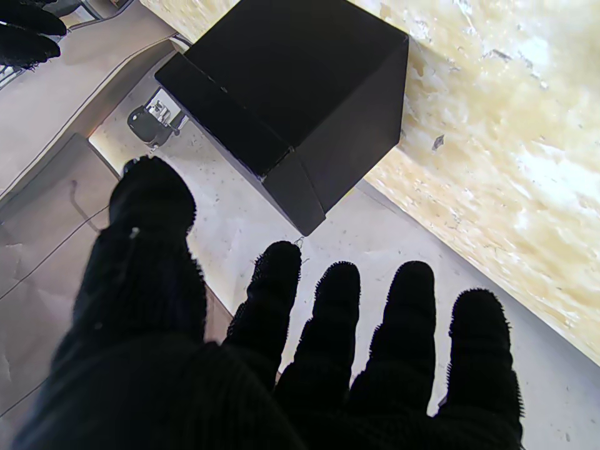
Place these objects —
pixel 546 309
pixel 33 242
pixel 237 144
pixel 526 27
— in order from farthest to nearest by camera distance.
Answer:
pixel 33 242, pixel 546 309, pixel 237 144, pixel 526 27

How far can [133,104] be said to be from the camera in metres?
0.781

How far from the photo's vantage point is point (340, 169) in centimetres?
31.9

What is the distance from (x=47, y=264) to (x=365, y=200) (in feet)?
2.085

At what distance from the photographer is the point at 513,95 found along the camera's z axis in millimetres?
218

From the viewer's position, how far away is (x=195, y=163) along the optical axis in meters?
0.684

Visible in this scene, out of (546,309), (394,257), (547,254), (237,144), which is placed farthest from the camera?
(394,257)

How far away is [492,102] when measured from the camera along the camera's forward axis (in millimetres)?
236

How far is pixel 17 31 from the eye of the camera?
0.869 feet

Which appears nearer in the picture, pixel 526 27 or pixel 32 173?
pixel 526 27

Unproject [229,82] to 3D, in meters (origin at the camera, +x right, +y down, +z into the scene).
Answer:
(-0.056, -0.112, 0.269)

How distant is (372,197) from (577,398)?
0.390m

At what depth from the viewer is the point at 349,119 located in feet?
0.869

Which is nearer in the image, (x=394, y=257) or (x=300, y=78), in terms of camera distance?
(x=300, y=78)

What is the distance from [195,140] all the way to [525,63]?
633 millimetres

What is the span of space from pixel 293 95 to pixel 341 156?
0.072 metres

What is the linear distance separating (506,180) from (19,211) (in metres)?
0.907

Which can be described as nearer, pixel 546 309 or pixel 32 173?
pixel 546 309

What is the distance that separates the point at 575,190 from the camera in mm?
239

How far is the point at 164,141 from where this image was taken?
0.737m

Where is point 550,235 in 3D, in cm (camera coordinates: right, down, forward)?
(21.4, 0.9, 29.9)

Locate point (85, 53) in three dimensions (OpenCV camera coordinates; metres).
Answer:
(-0.522, -0.416, 0.806)

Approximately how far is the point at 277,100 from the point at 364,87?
0.208 ft
